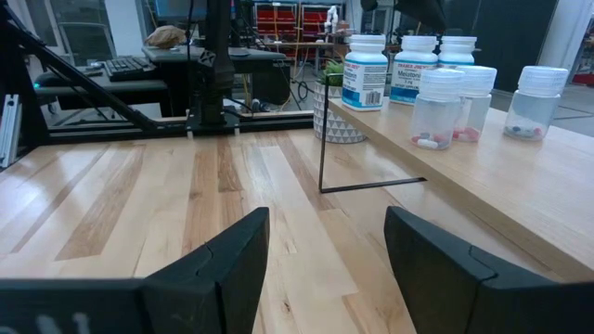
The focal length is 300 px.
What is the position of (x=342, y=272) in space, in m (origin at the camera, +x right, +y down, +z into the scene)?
(0.045, 0.110, 0.323)

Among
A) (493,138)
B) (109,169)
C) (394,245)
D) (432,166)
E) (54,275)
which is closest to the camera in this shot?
(394,245)

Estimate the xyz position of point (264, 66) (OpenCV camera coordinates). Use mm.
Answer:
(-129, -376, 1093)

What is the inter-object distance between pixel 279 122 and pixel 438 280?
0.698 metres

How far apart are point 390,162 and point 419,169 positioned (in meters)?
0.360

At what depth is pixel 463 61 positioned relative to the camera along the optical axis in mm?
371

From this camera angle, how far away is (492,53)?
127.28 inches

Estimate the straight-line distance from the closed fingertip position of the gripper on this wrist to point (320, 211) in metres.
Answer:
0.323

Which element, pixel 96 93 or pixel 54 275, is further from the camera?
pixel 96 93

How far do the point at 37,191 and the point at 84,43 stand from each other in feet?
13.101

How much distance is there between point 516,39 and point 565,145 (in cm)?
373.7

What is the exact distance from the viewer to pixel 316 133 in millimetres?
714

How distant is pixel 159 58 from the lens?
100.4 centimetres

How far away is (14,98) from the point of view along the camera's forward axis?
22.89 inches

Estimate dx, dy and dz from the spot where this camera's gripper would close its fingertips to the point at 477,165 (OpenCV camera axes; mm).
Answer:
(119, -22, 110)

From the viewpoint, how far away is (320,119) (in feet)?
2.252

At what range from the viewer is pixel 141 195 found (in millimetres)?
460

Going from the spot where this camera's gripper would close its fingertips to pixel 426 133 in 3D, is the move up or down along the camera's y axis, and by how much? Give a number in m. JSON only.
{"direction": "up", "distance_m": 0.049}

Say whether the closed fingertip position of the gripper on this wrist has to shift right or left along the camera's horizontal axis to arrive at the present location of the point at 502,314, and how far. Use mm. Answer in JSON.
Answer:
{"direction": "right", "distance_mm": 25}

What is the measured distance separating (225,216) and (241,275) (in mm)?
353

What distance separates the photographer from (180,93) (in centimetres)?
104.7

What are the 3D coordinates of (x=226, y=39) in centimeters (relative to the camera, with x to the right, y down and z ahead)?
(-15.8, -28.0, 64.5)

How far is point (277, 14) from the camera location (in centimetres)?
333.4

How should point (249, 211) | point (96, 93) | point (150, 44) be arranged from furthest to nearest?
1. point (150, 44)
2. point (96, 93)
3. point (249, 211)

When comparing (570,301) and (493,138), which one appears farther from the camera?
(493,138)

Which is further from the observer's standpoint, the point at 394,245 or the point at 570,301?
the point at 394,245

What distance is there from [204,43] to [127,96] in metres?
0.517
